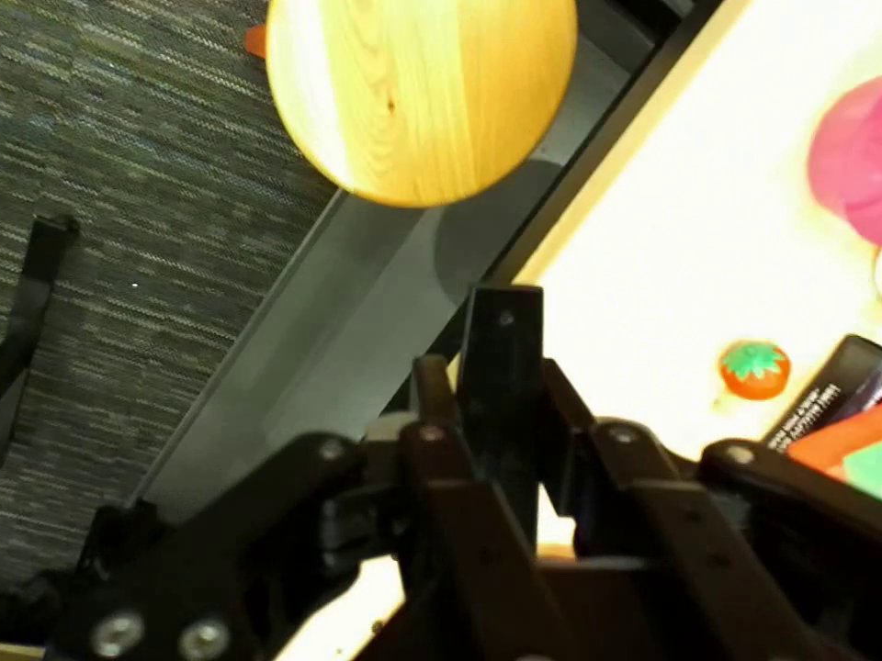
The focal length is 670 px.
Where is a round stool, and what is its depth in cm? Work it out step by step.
Pixel: (419, 84)
Edge pixels: (275, 103), (559, 103)
Apparent size = 559 - 275 = 284 px
Physical size ≈ 31.8 cm
Distance = focal length * physical size / apparent size = 670 * 31.8 / 284 = 75.0 cm
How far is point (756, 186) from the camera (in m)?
0.47
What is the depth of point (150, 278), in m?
1.47
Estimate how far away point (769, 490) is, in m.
0.11
